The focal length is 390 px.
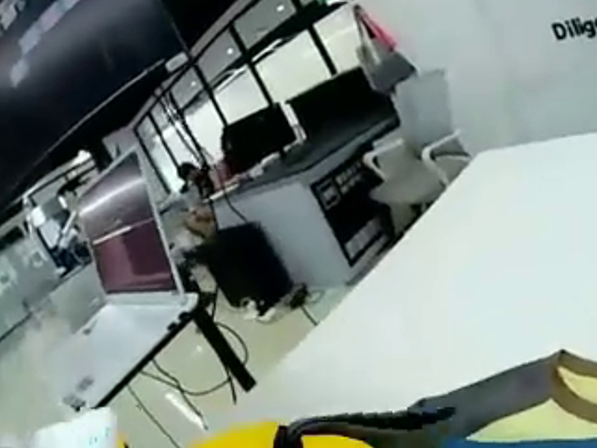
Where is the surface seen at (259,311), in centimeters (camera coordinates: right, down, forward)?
(-24.5, 55.3, 243.4)

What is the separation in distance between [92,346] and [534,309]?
67.1cm

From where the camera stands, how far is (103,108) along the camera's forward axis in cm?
48.5

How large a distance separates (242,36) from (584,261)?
4.339m

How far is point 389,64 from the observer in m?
2.289

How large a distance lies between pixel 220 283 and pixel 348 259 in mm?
985

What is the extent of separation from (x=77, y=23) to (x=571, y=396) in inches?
27.84

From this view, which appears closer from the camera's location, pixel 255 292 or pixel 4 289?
pixel 255 292

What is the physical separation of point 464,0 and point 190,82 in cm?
393.7

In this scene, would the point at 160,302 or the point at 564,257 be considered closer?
the point at 564,257

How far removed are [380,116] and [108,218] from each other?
7.674 feet

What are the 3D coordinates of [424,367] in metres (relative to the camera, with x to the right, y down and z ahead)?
(0.142, 0.157, 0.400)

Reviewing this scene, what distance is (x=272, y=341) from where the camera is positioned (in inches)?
83.11

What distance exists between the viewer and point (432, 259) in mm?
613

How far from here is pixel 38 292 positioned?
4.364m

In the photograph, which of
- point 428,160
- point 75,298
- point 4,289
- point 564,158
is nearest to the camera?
point 564,158

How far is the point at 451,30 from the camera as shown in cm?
207.1

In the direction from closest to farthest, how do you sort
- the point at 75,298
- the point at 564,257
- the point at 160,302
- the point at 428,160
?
1. the point at 564,257
2. the point at 160,302
3. the point at 428,160
4. the point at 75,298

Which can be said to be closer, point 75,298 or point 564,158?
point 564,158

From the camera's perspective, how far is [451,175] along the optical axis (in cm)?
191.4

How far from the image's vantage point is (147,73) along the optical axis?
454 mm

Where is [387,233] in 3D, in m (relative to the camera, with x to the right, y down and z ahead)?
(0.575, 0.057, 2.484)

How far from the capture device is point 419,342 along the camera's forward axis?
443 millimetres
